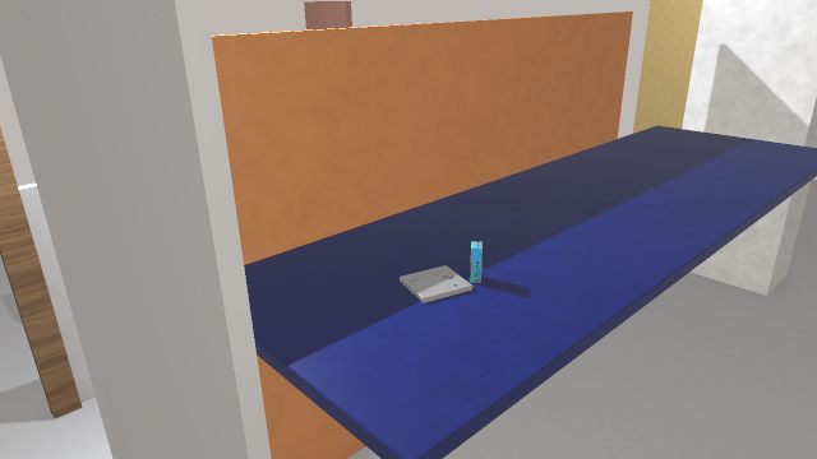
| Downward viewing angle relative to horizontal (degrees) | 22 |
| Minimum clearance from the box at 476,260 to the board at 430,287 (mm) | 11 |
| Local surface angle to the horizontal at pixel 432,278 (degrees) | 0 |
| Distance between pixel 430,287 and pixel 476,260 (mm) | 100 |
